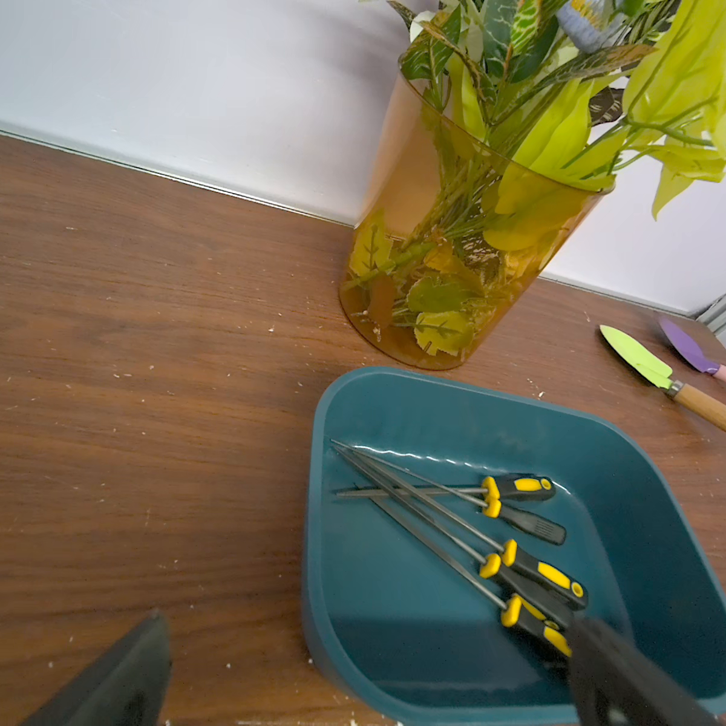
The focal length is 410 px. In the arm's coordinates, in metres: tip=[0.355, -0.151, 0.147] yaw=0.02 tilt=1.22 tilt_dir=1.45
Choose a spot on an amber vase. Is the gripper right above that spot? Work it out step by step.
Amber vase: at (465, 225)
Spot straight below the gripper: (263, 702)
Error right in the image ~ 0.078 m
Error up in the image ~ 0.241 m
Image right, in the arm's axes = (cos(yaw), sin(yaw)) = (cos(0.02), sin(0.02)) = (1.000, 0.020)
Image up, in the arm's axes = (-sin(yaw), cos(yaw)) = (-0.020, 1.000)
Move = error right * image right + error up * image up = 0.078 * (1.000, 0.020) + 0.241 * (-0.020, 1.000) = (0.073, 0.243) m
Goal = tip + move = (0.355, -0.151) + (0.073, 0.243) = (0.428, 0.092) m
Length of the move = sqrt(0.073**2 + 0.243**2) = 0.254 m
Lined up (within 0.02 m)? 0.254 >= 0.02, so no
